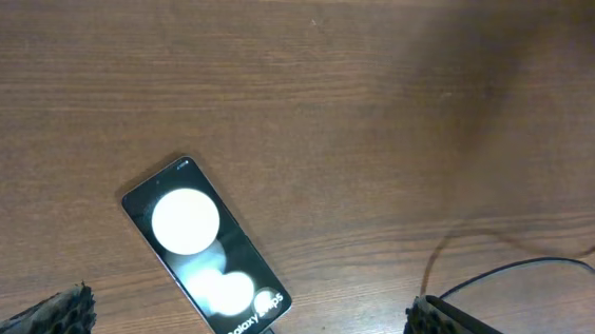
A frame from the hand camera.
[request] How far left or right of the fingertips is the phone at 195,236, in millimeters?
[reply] I'd say 53 mm left.
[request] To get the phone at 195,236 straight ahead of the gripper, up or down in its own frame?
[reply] It's down.
